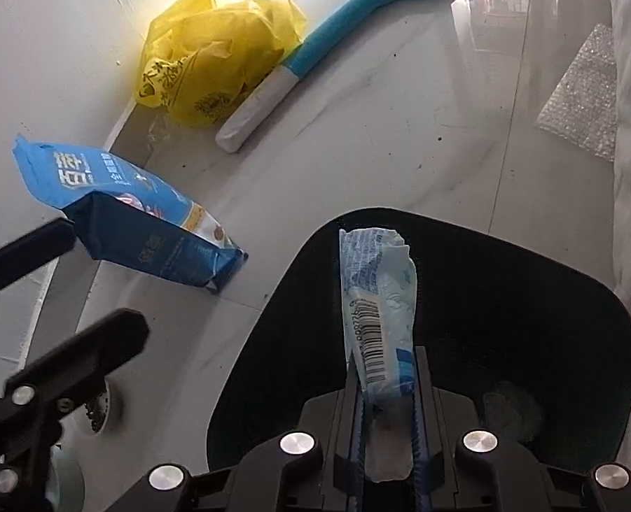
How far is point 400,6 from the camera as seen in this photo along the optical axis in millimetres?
754

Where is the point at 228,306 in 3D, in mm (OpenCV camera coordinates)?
(-132, 76, 640)

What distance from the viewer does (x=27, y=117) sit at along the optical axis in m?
0.61

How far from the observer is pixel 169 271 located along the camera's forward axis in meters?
0.57

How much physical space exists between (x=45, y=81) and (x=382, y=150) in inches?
24.25

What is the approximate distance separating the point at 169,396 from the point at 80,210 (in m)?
0.34

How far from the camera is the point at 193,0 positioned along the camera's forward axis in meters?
0.70

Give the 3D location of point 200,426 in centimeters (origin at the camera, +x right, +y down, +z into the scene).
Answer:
(-17.7, 24.9, 58.7)

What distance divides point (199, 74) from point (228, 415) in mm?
613

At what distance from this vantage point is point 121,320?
12.6 centimetres

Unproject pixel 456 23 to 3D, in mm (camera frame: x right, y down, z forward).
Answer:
(246, -432, 679)

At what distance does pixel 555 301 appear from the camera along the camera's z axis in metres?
0.22

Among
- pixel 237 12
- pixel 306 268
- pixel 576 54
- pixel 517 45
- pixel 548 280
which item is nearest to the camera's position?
pixel 548 280

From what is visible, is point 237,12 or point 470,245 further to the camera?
point 237,12

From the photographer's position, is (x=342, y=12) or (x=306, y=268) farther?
(x=342, y=12)

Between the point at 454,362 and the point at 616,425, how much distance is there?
11.15 inches

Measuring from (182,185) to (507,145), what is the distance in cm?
57.2

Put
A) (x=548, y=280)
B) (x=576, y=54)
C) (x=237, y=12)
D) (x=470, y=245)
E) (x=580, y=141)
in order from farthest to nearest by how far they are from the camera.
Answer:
(x=237, y=12) → (x=576, y=54) → (x=580, y=141) → (x=470, y=245) → (x=548, y=280)

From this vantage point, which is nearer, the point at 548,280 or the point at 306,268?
the point at 548,280

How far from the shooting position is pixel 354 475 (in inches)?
2.89

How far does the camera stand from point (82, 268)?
0.77 meters

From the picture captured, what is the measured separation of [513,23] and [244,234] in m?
0.60

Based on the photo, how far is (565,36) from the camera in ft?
1.90
